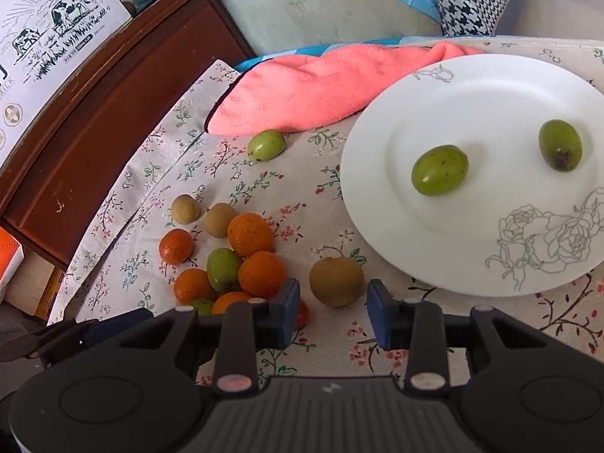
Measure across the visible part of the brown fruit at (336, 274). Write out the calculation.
True size ≈ 2.8 cm
Endpoints: (336, 257), (338, 307)
Size in the image = √((338 − 336)² + (307 − 257)²) = 50 px
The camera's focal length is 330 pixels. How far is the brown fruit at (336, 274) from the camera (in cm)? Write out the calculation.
Distance from the camera = focal length × true size ÷ size in the image = 330 × 2.8 ÷ 50 = 18.5 cm
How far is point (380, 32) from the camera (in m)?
0.365
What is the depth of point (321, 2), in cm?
36.4
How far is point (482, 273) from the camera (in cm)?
14.8
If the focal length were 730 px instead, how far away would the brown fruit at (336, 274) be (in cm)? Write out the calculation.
Distance from the camera = focal length × true size ÷ size in the image = 730 × 2.8 ÷ 50 = 40.9 cm
